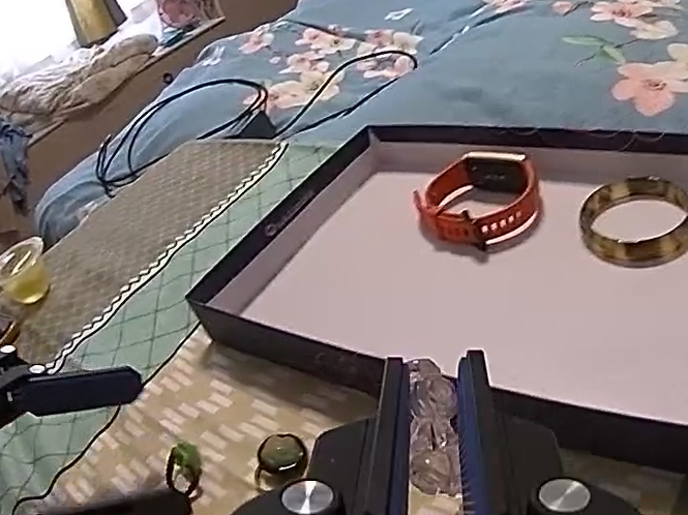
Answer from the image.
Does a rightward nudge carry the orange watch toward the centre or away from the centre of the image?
away from the centre
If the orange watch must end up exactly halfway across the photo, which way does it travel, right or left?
left
